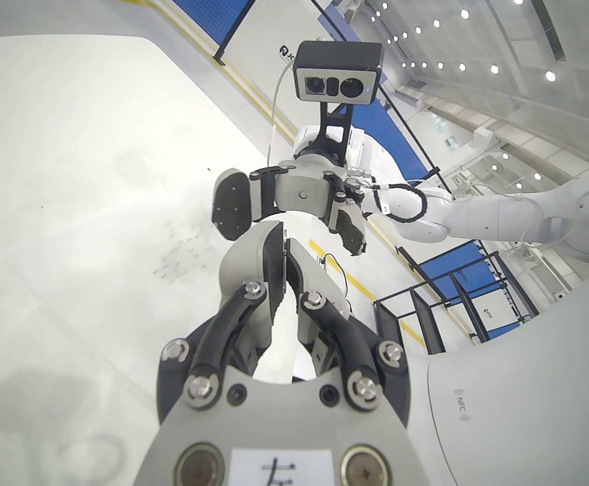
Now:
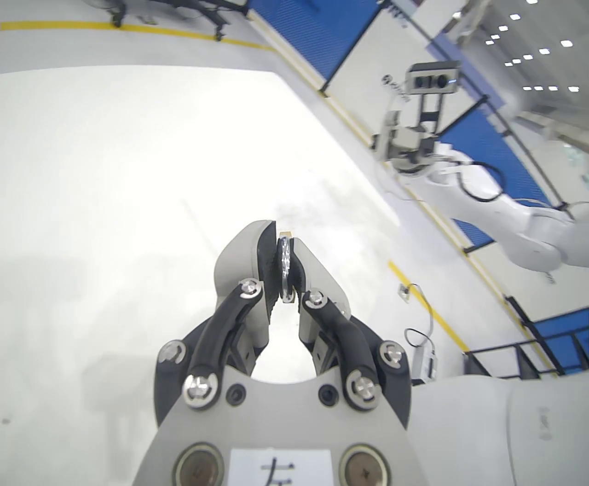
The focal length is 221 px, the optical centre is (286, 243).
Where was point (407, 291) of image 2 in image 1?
[323, 261]
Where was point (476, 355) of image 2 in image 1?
[382, 302]
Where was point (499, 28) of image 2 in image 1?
[383, 5]
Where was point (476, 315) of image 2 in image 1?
[378, 268]
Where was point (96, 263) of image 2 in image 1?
out of view
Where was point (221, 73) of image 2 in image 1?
[62, 42]
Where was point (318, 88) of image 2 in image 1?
[212, 55]
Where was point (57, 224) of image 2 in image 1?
out of view
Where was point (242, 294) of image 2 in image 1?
moved
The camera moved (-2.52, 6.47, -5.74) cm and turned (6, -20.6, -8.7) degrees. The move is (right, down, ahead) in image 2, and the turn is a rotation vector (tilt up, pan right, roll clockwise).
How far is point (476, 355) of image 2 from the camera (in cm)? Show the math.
Match in image 1: (382, 302)
Lens distortion: too large to triangulate
Depth by eye ≈ 184.7 cm
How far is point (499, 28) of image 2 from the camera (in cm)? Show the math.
Match in image 1: (383, 5)
Lens distortion: too large to triangulate
Depth by eye ≈ 253.0 cm
